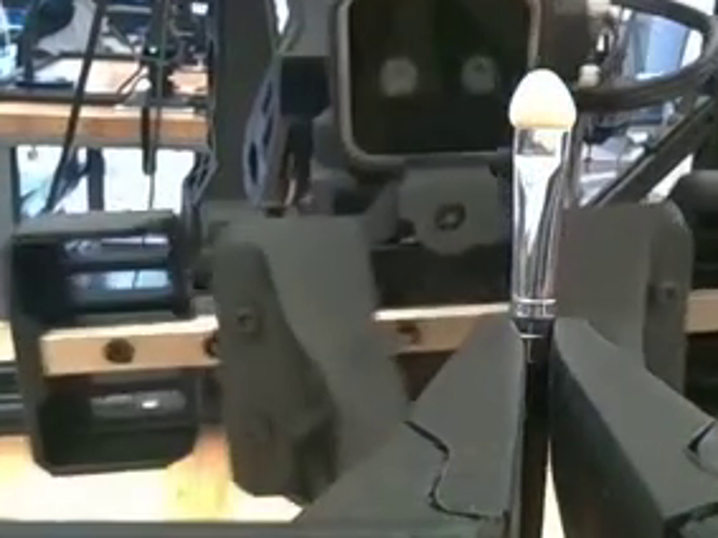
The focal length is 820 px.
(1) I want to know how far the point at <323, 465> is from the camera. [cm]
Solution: Looks like 15.9 cm.
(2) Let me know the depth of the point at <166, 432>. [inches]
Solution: About 7.7 in from the camera.
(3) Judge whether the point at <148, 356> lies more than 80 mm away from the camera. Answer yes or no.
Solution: yes
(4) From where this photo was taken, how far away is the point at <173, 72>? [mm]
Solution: 1988 mm from the camera.
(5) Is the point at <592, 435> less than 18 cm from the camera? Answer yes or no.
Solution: yes
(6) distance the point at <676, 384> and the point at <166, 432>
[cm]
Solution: ~11.4 cm
